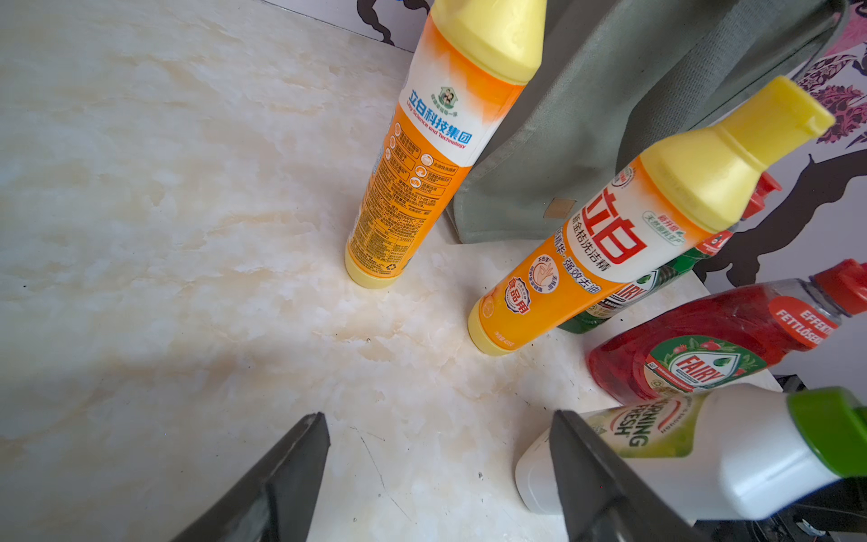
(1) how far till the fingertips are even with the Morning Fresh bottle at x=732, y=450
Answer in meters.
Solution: 0.020
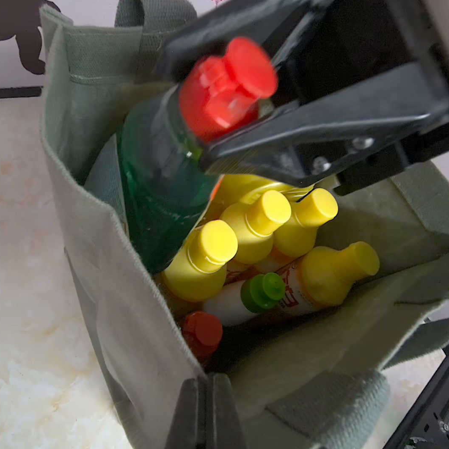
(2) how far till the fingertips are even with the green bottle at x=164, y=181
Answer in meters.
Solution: 0.062
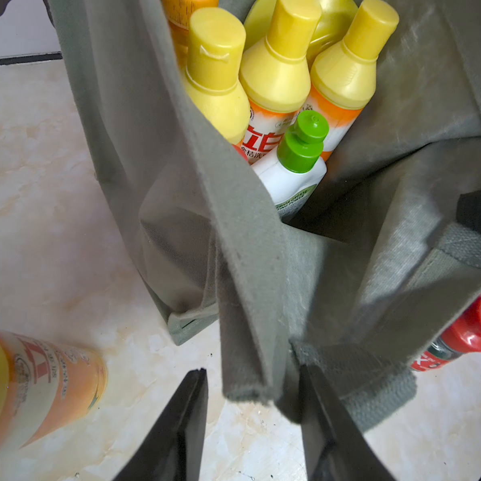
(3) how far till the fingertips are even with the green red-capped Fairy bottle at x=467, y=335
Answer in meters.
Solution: 0.047
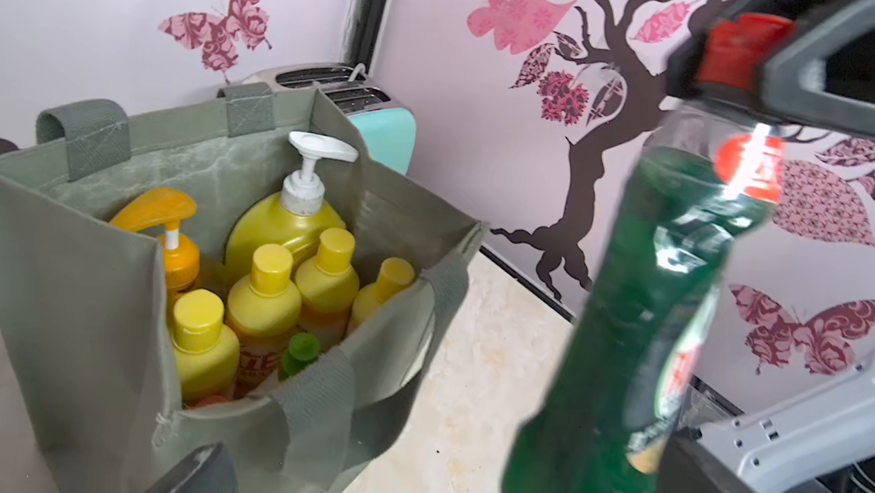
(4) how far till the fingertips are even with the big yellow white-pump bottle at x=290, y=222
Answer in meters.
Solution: 0.293
